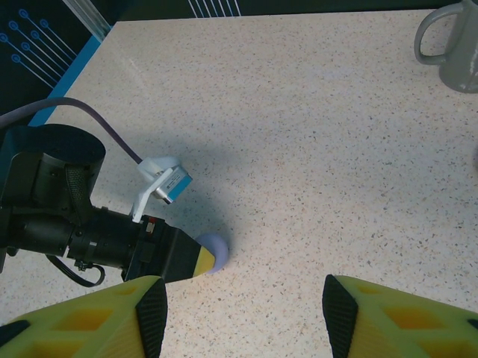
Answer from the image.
> How far is it from the fingertips to the grey mug? (in mm) A rough figure will do. Write numbers in words.
four hundred nine millimetres
